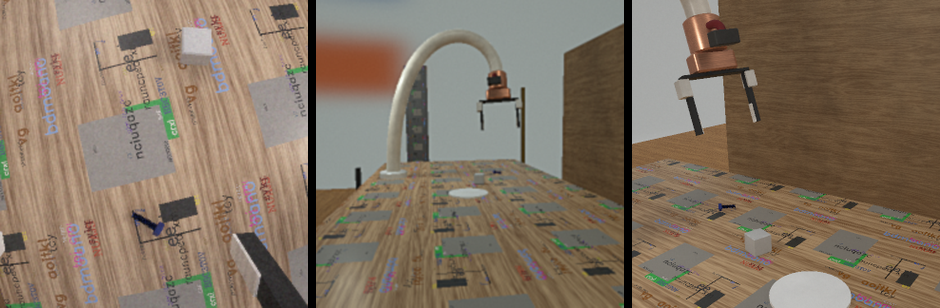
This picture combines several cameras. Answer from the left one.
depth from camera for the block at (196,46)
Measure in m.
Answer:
approx. 0.279m
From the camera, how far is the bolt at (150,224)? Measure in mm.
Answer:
approx. 286mm
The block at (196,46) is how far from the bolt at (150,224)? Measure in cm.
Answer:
approx. 17.4cm
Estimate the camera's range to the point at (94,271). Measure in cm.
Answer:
approx. 29.1cm
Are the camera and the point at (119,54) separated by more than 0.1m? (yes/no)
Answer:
yes
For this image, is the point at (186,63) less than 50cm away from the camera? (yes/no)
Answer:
yes
